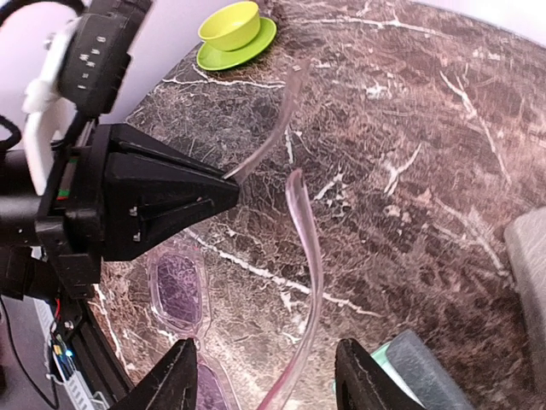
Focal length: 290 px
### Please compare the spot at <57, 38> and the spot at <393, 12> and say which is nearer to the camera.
Looks like the spot at <57, 38>.

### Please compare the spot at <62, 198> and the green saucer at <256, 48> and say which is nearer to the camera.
Looks like the spot at <62, 198>.

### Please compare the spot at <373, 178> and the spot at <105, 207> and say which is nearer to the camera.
Looks like the spot at <105, 207>.

